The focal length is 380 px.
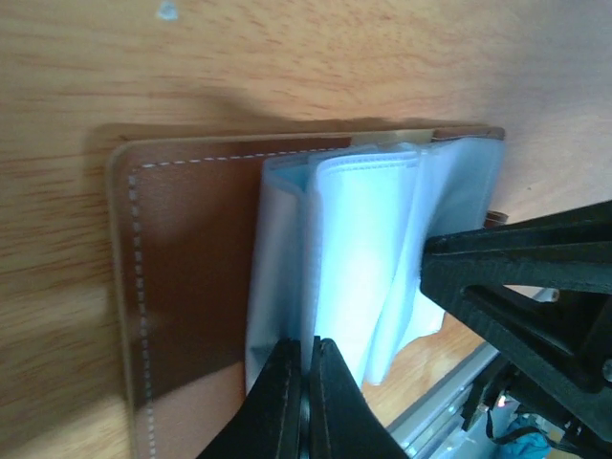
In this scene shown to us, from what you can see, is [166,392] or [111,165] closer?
[111,165]

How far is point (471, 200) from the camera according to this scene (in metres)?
0.152

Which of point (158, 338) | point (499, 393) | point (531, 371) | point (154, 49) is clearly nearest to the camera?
point (154, 49)

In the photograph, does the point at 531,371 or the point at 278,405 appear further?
the point at 531,371

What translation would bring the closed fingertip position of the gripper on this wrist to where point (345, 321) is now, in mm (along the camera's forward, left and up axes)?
(16, -12, 6)

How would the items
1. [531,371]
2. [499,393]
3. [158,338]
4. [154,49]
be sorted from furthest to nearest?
1. [499,393]
2. [531,371]
3. [158,338]
4. [154,49]

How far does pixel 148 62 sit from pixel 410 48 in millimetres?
74

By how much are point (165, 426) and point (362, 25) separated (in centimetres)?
11.2

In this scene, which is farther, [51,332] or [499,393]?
[499,393]

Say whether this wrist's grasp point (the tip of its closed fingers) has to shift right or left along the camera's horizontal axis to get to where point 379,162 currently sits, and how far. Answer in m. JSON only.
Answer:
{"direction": "right", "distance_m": 0.019}

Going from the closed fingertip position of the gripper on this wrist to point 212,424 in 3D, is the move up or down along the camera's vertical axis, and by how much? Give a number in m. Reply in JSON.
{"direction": "down", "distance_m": 0.024}

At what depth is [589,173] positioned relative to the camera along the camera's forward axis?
0.342m

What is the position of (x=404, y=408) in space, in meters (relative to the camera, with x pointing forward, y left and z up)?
(0.239, -0.065, -0.117)

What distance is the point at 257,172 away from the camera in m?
0.084

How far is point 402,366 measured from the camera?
0.204 metres

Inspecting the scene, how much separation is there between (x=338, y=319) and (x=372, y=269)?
18 millimetres

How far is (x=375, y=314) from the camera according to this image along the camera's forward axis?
0.122 meters

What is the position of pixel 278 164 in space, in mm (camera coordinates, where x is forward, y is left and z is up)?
(84, 5, 14)

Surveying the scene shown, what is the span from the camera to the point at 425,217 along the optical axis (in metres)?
0.130

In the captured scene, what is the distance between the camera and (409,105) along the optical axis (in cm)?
11.5

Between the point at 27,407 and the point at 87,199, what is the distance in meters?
0.043

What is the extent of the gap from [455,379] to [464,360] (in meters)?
0.020

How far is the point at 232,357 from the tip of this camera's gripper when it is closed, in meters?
0.021

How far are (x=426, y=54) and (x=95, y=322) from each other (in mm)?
111

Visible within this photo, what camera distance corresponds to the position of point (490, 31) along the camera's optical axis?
12.9 centimetres

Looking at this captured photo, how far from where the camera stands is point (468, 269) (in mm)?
129

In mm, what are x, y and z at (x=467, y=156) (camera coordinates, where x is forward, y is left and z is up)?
(140, -61, 26)
